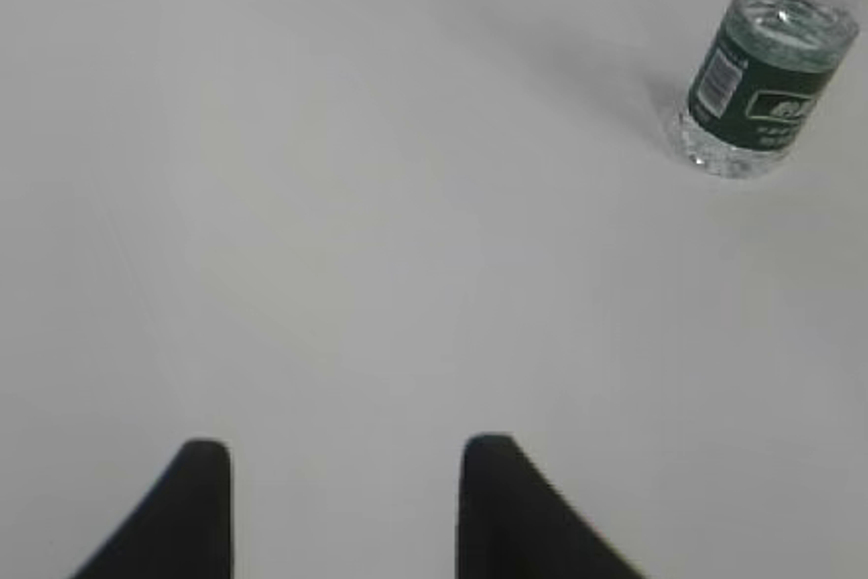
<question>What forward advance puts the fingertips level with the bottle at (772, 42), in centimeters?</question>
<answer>about 36.0 cm</answer>
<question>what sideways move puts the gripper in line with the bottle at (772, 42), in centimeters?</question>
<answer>20.4 cm right</answer>
